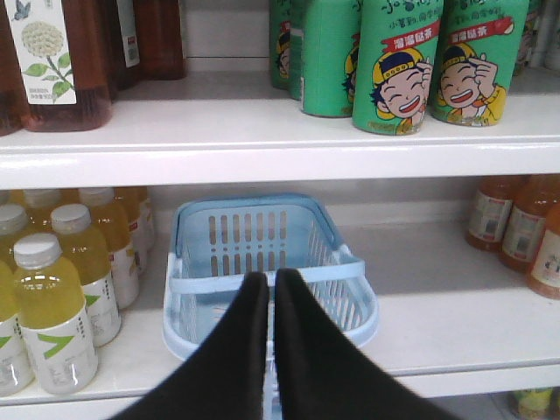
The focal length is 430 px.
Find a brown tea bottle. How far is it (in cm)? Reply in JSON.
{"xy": [57, 61], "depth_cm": 36.3}
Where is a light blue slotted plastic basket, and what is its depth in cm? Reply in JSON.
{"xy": [246, 234], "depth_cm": 61.4}
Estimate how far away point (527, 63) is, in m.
0.705
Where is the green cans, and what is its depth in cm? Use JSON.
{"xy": [398, 66], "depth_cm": 36.2}
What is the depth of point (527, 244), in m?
0.669
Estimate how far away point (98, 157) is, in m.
0.349
